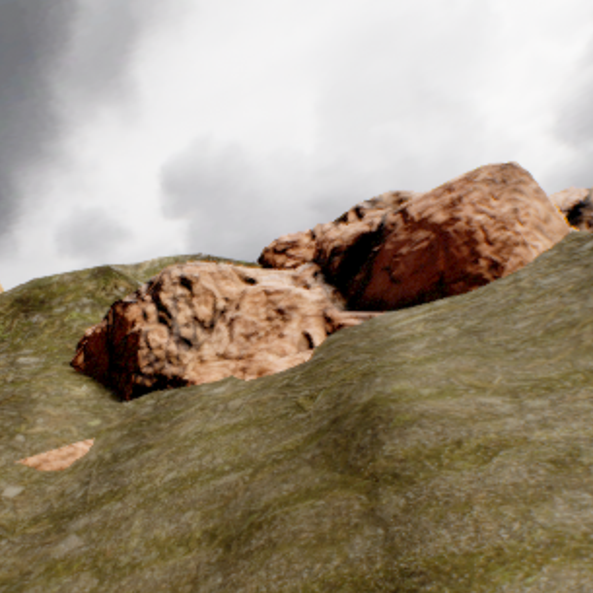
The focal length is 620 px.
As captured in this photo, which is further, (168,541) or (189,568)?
(168,541)

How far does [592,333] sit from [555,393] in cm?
356

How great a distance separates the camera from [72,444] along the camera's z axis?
888 inches

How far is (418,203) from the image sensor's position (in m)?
31.3

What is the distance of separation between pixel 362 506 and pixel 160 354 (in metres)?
19.1

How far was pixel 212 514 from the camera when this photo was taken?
44.4 feet

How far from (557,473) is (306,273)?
22967mm

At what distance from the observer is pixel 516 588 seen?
788 centimetres

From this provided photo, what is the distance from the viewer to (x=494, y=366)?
53.4ft

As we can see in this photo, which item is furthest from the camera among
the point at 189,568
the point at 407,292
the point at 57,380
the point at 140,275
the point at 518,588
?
the point at 140,275

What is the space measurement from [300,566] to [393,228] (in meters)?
23.1

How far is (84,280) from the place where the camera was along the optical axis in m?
51.4

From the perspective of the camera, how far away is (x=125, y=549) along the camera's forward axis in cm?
1306

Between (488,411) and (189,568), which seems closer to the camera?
(189,568)

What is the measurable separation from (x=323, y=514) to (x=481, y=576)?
350cm

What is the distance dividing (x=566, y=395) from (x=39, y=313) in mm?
41098

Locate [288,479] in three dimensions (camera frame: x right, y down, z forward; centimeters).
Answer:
(-22, 410, 1353)

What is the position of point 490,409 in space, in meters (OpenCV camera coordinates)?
(3.90, 2.46, 13.60)

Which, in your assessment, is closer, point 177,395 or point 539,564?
point 539,564

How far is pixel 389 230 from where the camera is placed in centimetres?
3156

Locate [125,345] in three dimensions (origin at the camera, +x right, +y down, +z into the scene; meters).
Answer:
(-8.69, 2.49, 30.33)

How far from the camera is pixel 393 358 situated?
1912 cm

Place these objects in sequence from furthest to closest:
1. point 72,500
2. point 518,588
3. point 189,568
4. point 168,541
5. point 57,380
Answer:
point 57,380 → point 72,500 → point 168,541 → point 189,568 → point 518,588
